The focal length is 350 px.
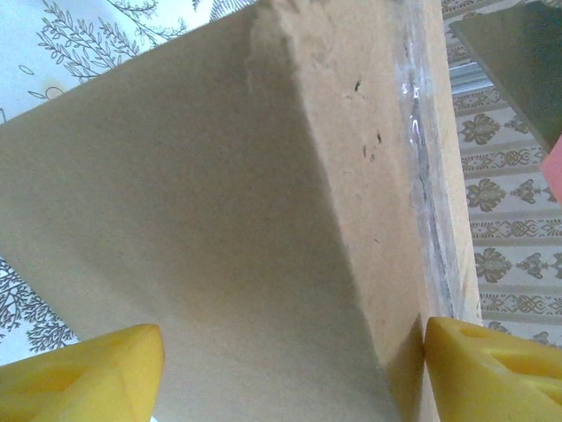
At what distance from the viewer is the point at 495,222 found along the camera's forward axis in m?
0.678

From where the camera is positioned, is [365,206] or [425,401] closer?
[365,206]

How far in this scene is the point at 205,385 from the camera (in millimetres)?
116

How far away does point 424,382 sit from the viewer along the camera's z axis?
9.2 cm

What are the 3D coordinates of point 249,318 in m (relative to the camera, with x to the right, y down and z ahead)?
(-0.007, 0.024, 0.078)

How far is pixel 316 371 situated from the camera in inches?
3.06

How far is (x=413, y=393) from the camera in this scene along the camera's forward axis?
84mm

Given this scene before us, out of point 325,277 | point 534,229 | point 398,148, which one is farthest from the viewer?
point 534,229

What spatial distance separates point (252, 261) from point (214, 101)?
0.031 metres

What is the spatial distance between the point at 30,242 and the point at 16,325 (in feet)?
0.183

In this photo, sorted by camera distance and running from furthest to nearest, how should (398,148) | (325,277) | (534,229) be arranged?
(534,229) → (398,148) → (325,277)

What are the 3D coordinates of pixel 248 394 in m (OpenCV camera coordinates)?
(-0.010, 0.056, 0.104)

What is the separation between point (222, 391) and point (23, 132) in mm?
93

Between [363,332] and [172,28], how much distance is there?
0.805 ft

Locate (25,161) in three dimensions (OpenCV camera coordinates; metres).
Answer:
(-0.067, -0.013, 0.090)

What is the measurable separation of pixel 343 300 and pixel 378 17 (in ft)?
0.189

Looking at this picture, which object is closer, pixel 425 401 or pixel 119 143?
pixel 119 143

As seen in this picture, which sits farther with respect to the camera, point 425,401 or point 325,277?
point 425,401

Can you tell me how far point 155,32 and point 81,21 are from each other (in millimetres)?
50

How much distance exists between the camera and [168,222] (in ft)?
0.239

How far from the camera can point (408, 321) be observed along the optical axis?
0.083 m

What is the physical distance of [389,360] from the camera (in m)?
0.071

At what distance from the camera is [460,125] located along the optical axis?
743 millimetres
